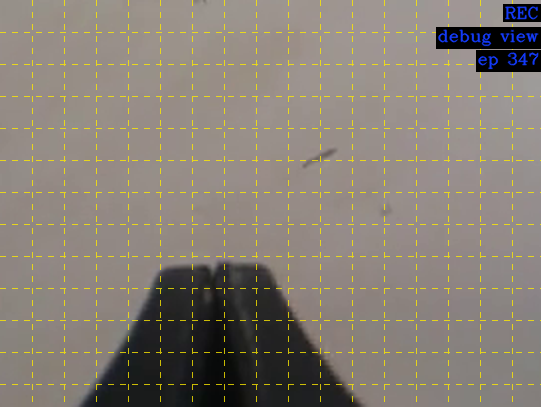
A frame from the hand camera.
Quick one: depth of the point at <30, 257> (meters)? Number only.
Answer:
0.323
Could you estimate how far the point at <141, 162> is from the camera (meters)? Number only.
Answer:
0.345
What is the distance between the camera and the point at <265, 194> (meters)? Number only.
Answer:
0.330
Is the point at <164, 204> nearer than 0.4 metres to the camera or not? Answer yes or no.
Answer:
yes
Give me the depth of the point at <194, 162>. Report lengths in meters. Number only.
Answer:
0.343
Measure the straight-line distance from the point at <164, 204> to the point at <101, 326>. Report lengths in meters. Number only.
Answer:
0.049
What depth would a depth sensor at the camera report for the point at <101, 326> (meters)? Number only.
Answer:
0.303
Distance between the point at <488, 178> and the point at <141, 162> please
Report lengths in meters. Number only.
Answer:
0.119
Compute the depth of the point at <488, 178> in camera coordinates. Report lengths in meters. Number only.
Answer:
0.325
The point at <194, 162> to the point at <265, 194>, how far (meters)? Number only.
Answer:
0.030
